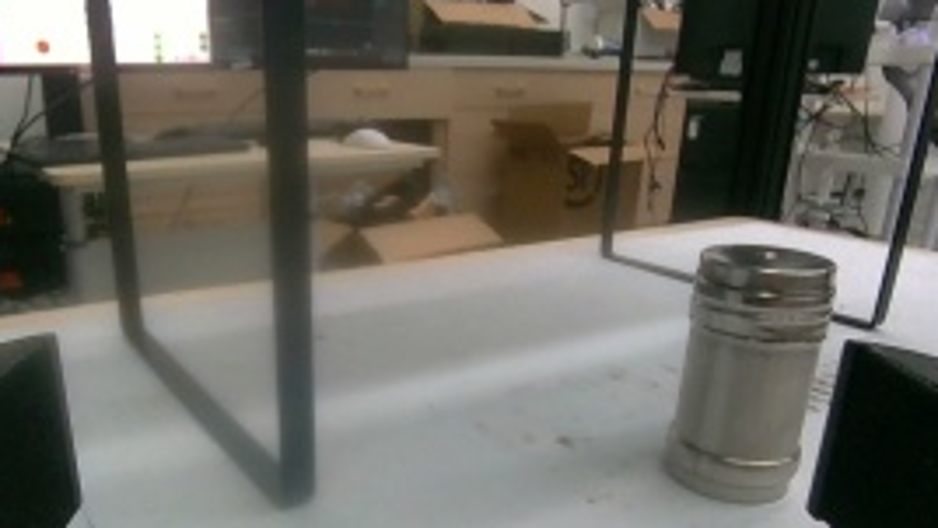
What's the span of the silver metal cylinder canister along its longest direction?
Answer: about 8.3 cm
